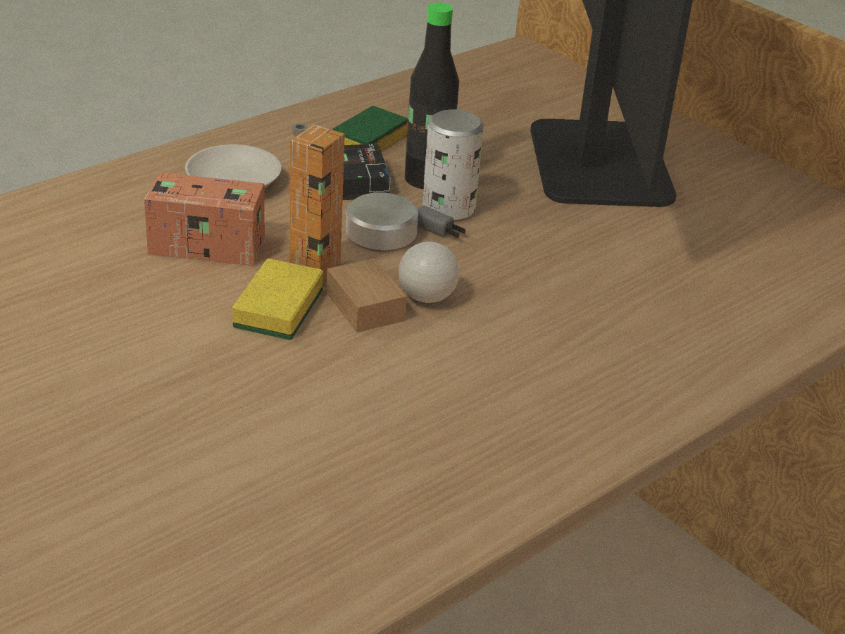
The camera sees the point at (184, 230) at a depth of 1.50 m.
Between the block located at (365, 295) and the sponge located at (373, 127), the distance is 0.40 m.
The range from the camera to the block located at (365, 295) is 1.42 m.
Of the box located at (205, 218) and the sponge located at (373, 127), the camera is farther from the sponge.
